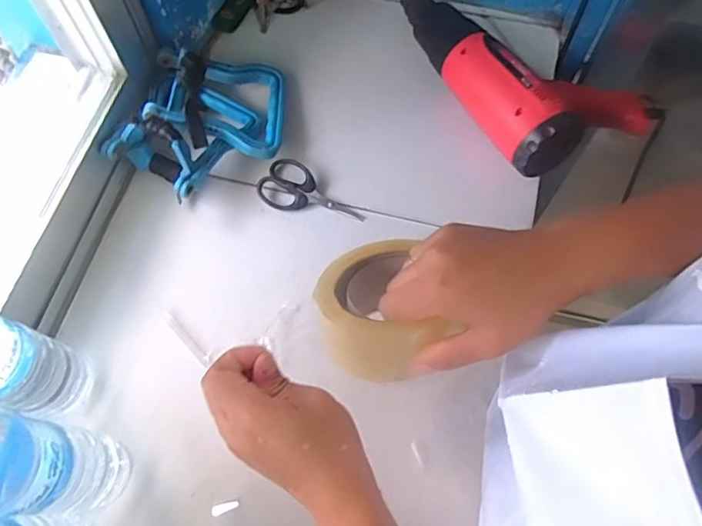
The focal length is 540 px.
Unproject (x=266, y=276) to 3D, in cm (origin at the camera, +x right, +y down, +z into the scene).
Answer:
(-8.3, 1.3, 53.7)

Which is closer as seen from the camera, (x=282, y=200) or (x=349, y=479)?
(x=349, y=479)

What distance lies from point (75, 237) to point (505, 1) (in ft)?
1.806

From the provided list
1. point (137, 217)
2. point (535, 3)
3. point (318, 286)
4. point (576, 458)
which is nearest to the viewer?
point (576, 458)

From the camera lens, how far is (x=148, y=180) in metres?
0.566

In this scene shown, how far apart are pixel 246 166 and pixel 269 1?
22.8 centimetres

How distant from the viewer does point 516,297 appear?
32.7 centimetres

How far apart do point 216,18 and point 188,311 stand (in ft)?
1.196

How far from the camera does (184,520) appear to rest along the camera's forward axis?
1.458 feet

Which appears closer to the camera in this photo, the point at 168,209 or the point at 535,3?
the point at 168,209

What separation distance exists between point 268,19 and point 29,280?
1.326ft

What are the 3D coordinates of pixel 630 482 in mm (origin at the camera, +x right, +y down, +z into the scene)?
(108, 85, 210)

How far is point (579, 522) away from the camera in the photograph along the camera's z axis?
0.226 m

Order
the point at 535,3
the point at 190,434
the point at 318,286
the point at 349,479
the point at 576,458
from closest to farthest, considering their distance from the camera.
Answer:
the point at 576,458
the point at 349,479
the point at 318,286
the point at 190,434
the point at 535,3

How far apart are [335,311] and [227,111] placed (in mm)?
327

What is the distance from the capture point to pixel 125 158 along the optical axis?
1.827 ft

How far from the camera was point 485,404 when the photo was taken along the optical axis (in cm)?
47.3

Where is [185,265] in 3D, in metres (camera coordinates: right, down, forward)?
(-0.165, 0.003, 0.541)

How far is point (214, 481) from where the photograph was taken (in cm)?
45.4

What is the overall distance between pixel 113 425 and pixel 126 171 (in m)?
0.252

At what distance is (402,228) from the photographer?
55.6cm

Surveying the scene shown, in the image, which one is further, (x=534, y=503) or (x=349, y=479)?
(x=349, y=479)

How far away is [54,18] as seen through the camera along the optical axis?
57.6cm
